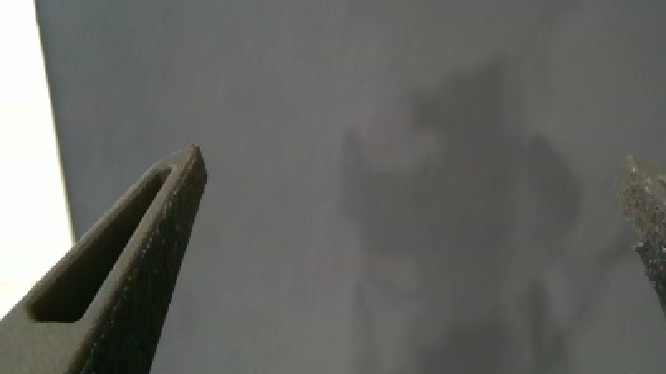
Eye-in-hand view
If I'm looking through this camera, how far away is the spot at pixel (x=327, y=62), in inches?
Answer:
12.1 inches from the camera.
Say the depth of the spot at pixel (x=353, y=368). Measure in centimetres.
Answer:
The spot at pixel (x=353, y=368) sits about 34.3 centimetres away.
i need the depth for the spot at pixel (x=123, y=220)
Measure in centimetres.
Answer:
Around 9.9 centimetres.
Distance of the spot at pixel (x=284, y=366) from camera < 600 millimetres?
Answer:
yes
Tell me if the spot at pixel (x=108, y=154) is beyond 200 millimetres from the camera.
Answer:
yes
